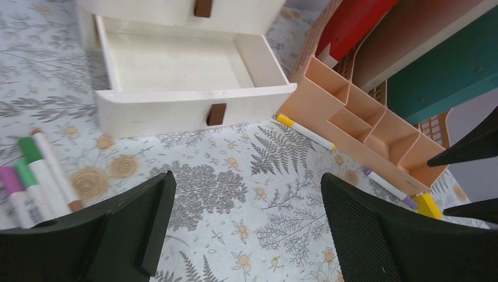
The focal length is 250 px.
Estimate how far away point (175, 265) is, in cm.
27.5
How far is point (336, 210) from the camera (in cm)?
12.1
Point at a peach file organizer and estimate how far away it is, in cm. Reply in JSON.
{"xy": [329, 106], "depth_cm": 40.9}
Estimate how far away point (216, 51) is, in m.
0.446
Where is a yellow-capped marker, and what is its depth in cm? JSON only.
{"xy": [282, 118], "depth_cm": 44.0}
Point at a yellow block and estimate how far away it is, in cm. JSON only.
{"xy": [427, 208], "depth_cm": 47.1}
